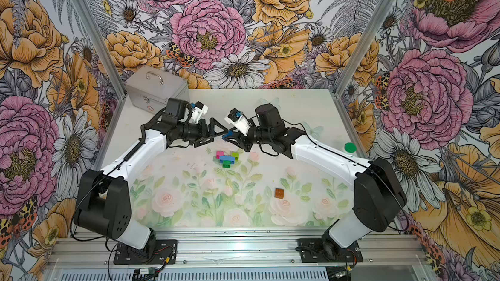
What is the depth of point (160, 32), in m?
1.01
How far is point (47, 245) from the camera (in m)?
0.74
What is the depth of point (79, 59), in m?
0.91
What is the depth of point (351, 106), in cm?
116.8
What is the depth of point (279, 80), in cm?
123.2
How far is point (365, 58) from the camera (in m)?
1.05
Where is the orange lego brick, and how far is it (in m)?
(278, 193), 0.869 m
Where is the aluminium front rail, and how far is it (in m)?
(206, 249), 0.773 m
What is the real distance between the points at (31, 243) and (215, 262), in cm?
55.6
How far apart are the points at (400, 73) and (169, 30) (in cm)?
93.6
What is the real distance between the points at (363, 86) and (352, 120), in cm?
19.2
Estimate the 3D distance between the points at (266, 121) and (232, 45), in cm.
51.5
